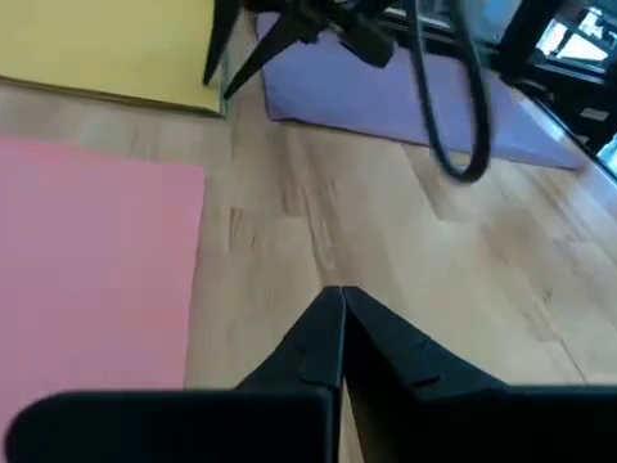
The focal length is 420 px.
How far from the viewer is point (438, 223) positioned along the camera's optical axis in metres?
0.269

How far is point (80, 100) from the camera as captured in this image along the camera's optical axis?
0.260m

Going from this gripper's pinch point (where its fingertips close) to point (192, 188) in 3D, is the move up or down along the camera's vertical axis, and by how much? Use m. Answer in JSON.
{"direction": "up", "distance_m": 0.044}

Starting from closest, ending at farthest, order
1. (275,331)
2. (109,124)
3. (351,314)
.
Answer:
1. (351,314)
2. (275,331)
3. (109,124)

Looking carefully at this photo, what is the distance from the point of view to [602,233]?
0.318 meters

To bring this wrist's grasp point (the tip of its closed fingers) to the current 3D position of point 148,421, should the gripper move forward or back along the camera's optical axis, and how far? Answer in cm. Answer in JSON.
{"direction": "back", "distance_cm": 7.4}

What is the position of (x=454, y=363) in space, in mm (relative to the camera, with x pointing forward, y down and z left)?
(67, 21, -24)

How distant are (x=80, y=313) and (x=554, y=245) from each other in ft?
0.952

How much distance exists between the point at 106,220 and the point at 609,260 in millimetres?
326

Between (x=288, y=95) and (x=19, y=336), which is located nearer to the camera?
(x=19, y=336)

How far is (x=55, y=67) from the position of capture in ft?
0.913

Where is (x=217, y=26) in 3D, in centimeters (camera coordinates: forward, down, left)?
(27.7, -13.6, 6.0)

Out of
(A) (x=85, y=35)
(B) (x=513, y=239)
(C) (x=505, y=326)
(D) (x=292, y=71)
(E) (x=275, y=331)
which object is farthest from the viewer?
(D) (x=292, y=71)

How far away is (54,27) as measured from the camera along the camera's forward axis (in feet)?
1.044

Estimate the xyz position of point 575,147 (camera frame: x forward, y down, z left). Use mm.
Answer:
(435, -89, -281)

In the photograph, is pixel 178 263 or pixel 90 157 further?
pixel 90 157

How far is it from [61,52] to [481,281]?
0.320 meters

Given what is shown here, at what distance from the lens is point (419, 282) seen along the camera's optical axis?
0.224 meters

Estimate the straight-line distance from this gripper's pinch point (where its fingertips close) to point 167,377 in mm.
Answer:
82

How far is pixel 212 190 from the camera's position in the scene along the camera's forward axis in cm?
23.3

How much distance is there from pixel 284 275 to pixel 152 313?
0.063 meters

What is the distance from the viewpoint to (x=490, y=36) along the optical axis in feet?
1.854

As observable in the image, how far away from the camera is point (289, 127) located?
305 millimetres

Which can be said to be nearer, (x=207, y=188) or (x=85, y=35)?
(x=207, y=188)

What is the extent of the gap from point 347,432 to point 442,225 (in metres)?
0.156

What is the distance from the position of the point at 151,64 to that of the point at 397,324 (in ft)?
1.007

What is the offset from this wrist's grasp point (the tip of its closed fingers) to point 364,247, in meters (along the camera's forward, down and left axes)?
(0.123, -0.011, -0.021)
